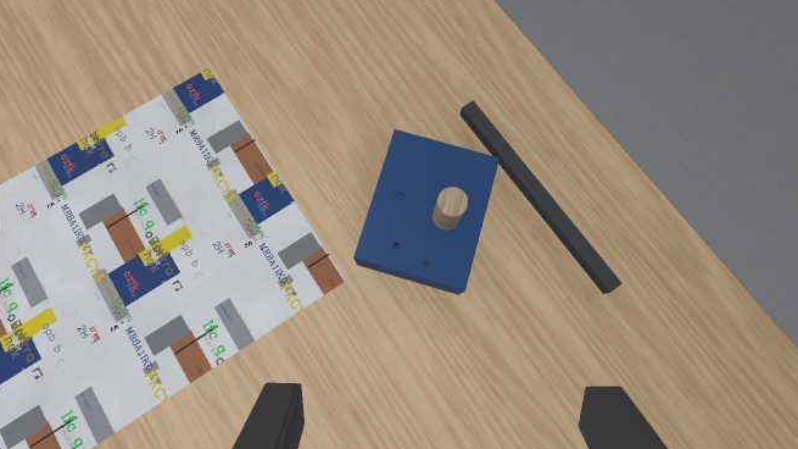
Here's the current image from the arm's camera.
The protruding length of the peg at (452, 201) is 4 cm.
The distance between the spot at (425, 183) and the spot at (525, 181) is 8 cm.
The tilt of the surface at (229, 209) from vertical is 90°.
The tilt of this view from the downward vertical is 14°.
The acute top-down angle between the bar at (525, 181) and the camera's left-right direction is 55°.
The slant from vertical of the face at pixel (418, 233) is 90°.
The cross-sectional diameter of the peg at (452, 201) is 2 cm.
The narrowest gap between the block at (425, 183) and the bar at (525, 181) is 1 cm.
